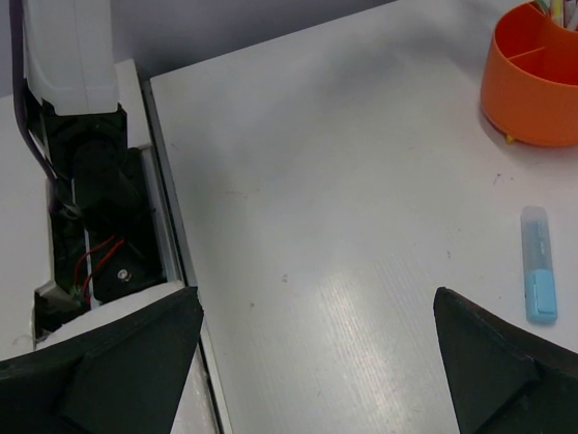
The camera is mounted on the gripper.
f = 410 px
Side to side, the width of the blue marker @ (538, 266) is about two centimetres.
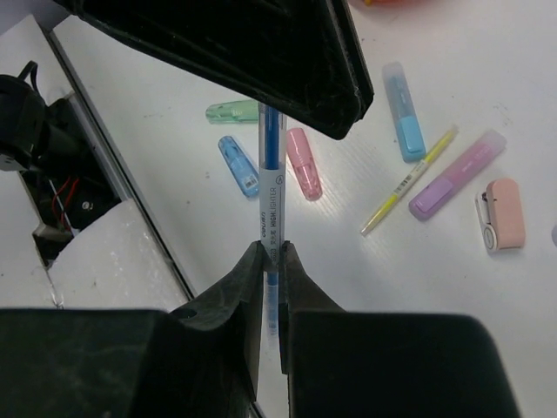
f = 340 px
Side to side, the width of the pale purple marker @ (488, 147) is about two centimetres.
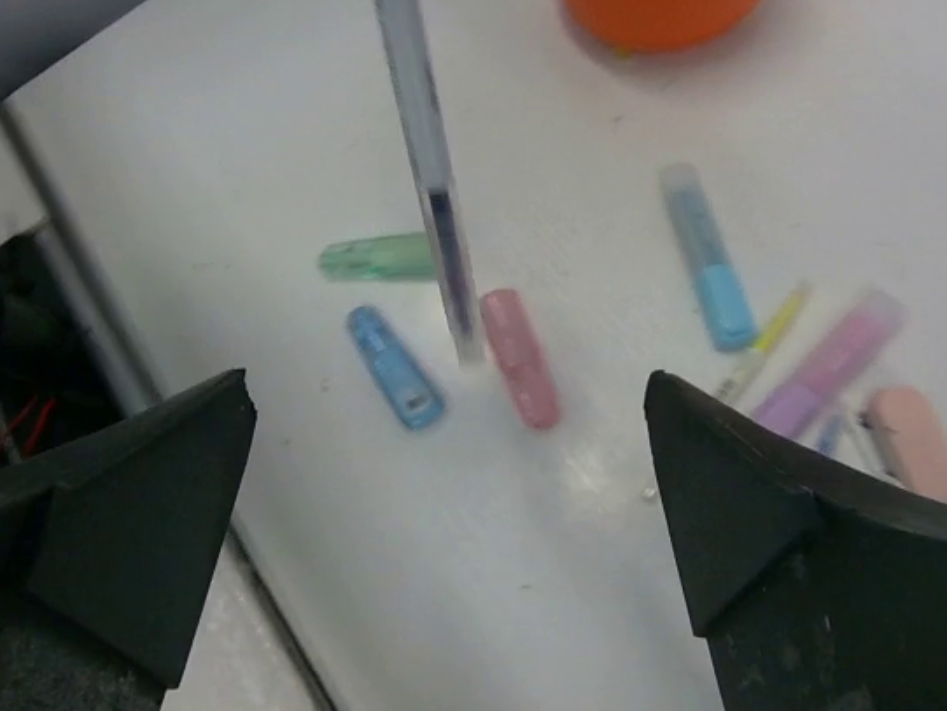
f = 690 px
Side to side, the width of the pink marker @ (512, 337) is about three centimetres.
